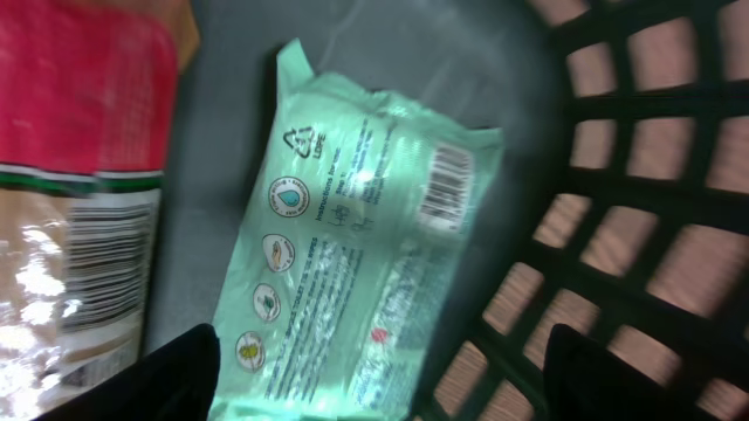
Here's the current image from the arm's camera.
Question: Follow the gripper's pointing line: does it get within 4 centimetres of the white barcode label at (112, 218)? Write 1 for yes and 0 for no.
Answer: 0

Question: Find the depth of the white barcode label at (112, 218). Give it in centimeters.
Answer: 10.0 centimetres

